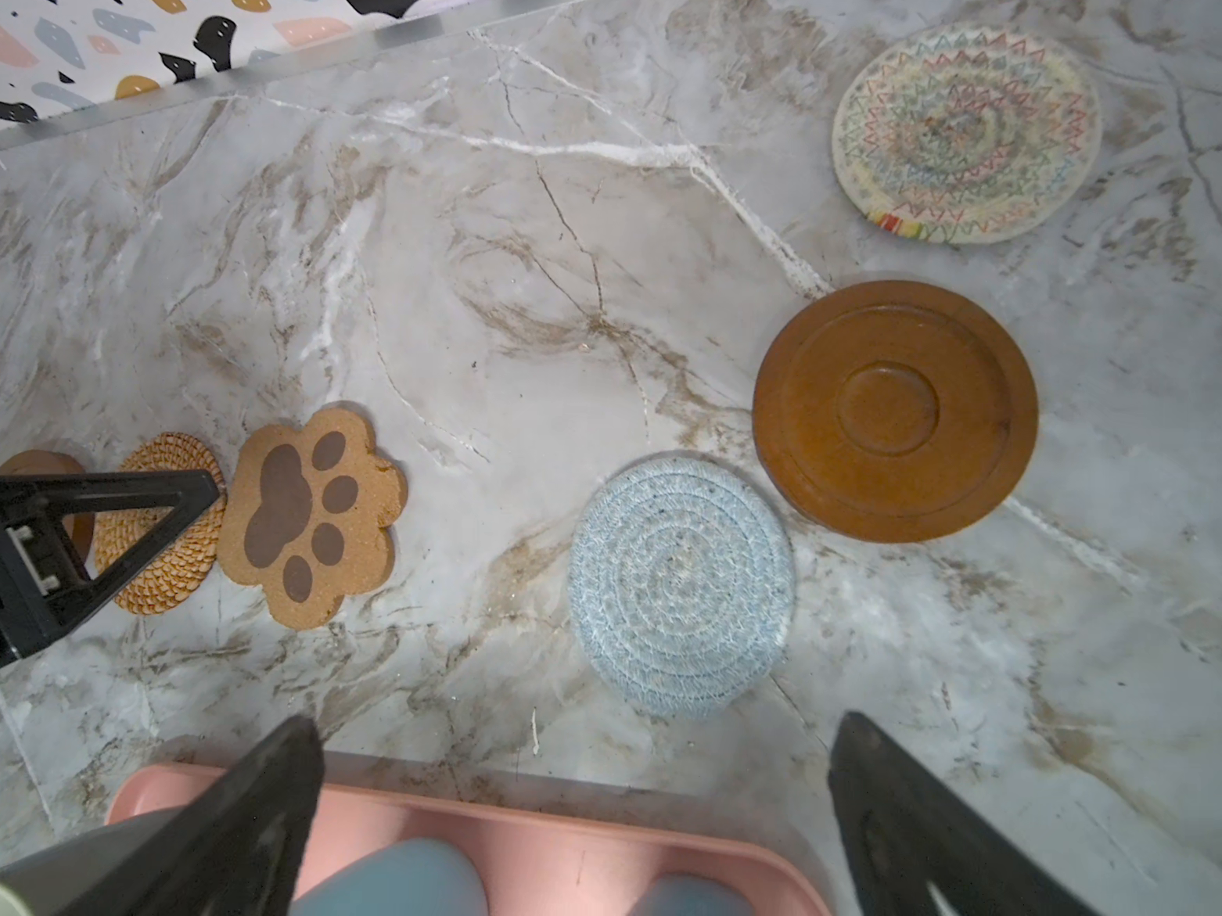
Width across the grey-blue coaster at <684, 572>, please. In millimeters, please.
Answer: 101 mm
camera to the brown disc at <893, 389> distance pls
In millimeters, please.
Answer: 231 mm
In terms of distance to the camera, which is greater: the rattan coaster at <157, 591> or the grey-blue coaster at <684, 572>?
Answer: the rattan coaster
